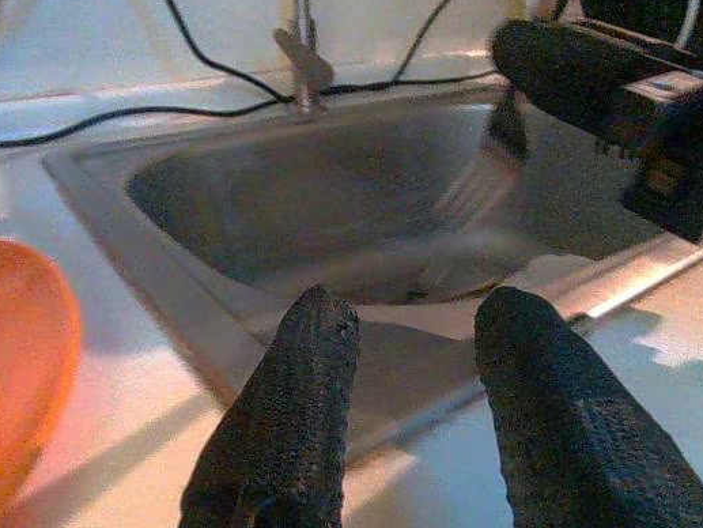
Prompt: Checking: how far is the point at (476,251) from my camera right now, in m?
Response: It's about 0.652 m away.

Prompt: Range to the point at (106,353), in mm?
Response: 199 mm or so.

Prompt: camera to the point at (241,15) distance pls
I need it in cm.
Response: 55.2 cm from the camera.

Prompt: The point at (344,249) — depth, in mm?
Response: I'd estimate 602 mm.

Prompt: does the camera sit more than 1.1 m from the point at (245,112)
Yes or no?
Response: no

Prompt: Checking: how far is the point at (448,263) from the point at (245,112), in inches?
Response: 10.9 in or so.

